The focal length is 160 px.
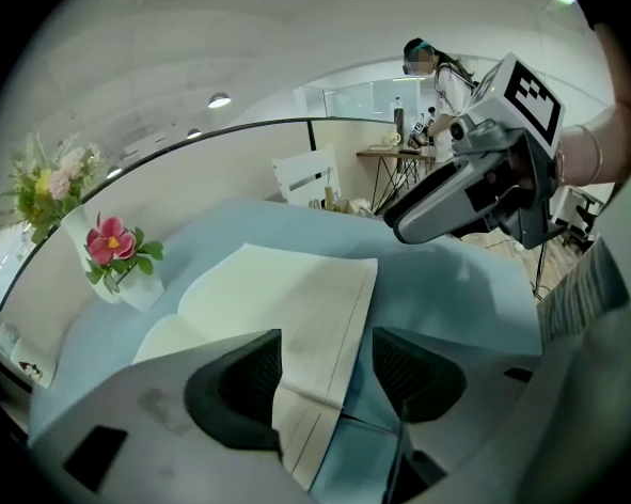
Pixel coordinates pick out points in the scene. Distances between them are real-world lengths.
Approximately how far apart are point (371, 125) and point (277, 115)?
332.3cm

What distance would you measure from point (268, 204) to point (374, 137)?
4.790ft

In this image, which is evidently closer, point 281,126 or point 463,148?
point 463,148

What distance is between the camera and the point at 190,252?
11.50 inches

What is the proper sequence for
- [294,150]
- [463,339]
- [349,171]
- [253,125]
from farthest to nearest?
[349,171] > [294,150] > [253,125] > [463,339]

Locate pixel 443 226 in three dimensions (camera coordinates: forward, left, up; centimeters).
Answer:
(9.6, -9.2, 1.8)

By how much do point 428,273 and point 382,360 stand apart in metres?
0.122

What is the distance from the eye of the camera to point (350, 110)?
3167 millimetres

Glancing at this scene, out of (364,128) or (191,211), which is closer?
(191,211)

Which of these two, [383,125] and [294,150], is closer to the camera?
[294,150]

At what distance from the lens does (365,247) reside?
20.7 centimetres

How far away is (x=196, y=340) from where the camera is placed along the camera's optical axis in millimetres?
129

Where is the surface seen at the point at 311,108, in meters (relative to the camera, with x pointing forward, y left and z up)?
(3.160, 0.163, 3.505)

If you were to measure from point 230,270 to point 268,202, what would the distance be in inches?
11.01

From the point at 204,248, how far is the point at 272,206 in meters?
0.190

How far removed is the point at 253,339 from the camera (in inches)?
2.98

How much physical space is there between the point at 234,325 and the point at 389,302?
0.487 ft

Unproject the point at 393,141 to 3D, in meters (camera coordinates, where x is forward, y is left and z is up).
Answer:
(1.395, -0.810, 1.183)

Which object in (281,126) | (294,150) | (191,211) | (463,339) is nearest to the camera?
(463,339)

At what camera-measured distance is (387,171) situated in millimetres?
1538

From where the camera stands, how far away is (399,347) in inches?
2.40

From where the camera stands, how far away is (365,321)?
0.127m

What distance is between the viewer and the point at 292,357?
0.359 feet
